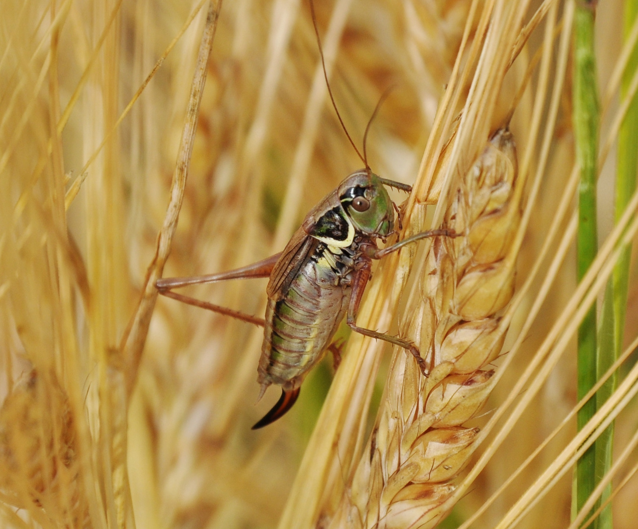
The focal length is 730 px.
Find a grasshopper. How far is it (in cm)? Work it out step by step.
Pixel: (316, 282)
Endpoints: (253, 428), (390, 180)
Apparent span = √((390 − 253)² + (428 − 180)²) = 283 px
Physical span ≈ 2.0 cm
Distance from the camera = focal length × physical span / apparent span = 730 × 2.0 / 283 = 5.2 cm
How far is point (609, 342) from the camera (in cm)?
3.3
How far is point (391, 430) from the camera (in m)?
0.039
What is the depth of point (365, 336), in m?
0.042
